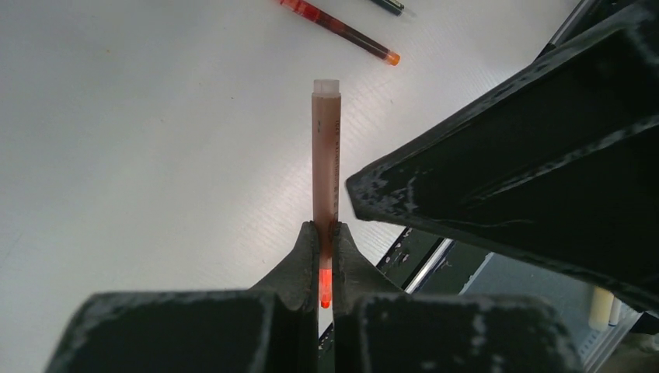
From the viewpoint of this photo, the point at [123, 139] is two hundred twenty millimetres away.
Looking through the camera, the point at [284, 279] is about eighty-three millimetres away.
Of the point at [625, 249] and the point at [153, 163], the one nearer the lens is the point at [625, 249].
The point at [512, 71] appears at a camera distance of three hundred thirty-one millimetres.
